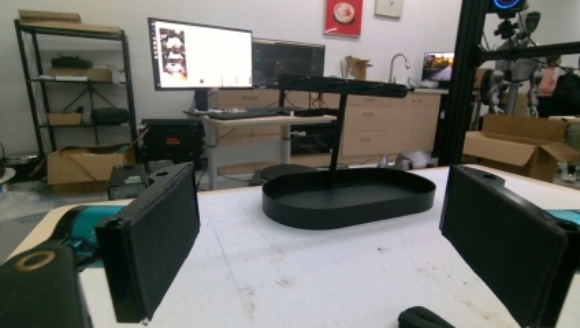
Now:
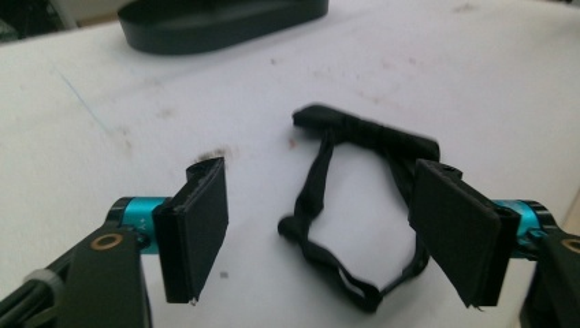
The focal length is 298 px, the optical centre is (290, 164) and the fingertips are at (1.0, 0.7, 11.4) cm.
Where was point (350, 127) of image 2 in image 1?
out of view
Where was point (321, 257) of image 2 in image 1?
out of view
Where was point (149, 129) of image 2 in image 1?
[270, 295]
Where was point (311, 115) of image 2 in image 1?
[417, 322]
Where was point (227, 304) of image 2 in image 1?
out of view
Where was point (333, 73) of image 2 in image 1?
[437, 273]
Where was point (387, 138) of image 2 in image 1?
out of view
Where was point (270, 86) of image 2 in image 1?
[375, 275]
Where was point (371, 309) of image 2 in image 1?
out of view
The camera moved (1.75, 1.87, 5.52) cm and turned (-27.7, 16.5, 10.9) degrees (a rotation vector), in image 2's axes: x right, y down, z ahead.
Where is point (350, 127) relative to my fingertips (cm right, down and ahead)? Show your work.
Same point in image 1: out of view, so can't triangulate
Depth by eye ≈ 20.2 cm
Right of the camera = (x − centre x) × depth ÷ focal length = (350 − 290) × 20.2 ÷ 298 = 4.1 cm
Down from the camera = (y − centre y) × depth ÷ focal length = (127 − 164) × 20.2 ÷ 298 = -2.5 cm
From the fingertips = (right, down, depth) − fingertips = (4.1, -2.5, 20.2) − (1.0, 0.7, 11.4) = (3.1, -3.2, 8.8) cm
Between the fingers? no
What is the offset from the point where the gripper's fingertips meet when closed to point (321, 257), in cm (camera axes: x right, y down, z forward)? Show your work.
Same point in image 1: out of view, so can't triangulate
Depth by eye ≈ 13.9 cm
Right of the camera = (x − centre x) × depth ÷ focal length = (321 − 290) × 13.9 ÷ 298 = 1.4 cm
Down from the camera = (y − centre y) × depth ÷ focal length = (257 − 164) × 13.9 ÷ 298 = 4.3 cm
From the fingertips = (right, down, depth) − fingertips = (1.4, 4.3, 13.9) − (1.0, 0.7, 11.4) = (0.4, 3.6, 2.5) cm
Between the fingers? no
